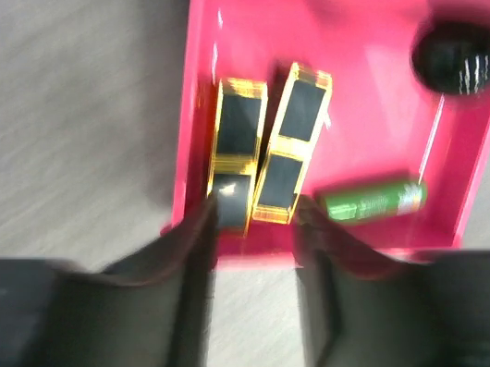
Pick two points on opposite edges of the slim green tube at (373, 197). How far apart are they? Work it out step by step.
Real span ≈ 2.0 cm
Endpoints: (371, 184), (378, 217)
Span in the image = √((378 − 371)² + (217 − 184)²) = 34 px
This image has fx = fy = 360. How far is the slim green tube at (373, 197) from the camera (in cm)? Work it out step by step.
Depth = focal length × real span / span in the image = 360 × 2.0 / 34 = 21.2 cm
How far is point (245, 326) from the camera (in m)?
0.23
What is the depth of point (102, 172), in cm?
18.5
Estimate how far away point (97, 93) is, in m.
0.18
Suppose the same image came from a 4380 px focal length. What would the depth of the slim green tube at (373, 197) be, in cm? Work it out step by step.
Depth = focal length × real span / span in the image = 4380 × 2.0 / 34 = 257.6 cm
